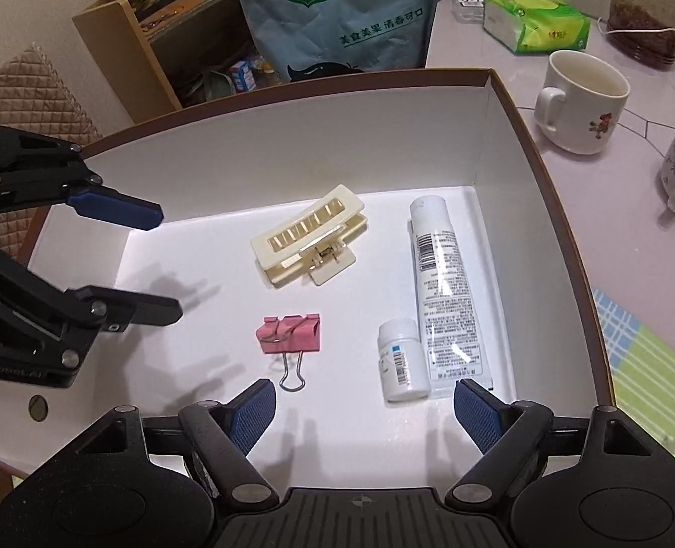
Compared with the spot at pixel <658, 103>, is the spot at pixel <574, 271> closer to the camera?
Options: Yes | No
Yes
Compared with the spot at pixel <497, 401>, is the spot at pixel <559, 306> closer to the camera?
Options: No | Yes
No
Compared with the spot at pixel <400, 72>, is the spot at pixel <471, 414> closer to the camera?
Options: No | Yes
Yes
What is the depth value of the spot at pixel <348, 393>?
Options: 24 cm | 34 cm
24 cm
